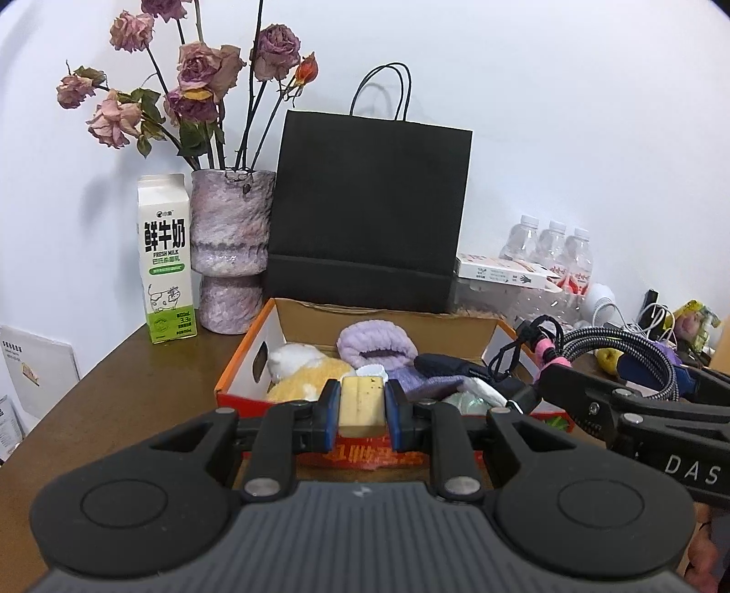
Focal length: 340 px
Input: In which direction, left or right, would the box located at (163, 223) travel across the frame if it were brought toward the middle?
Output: right
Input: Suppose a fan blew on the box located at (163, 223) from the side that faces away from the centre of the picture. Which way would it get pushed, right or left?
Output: right
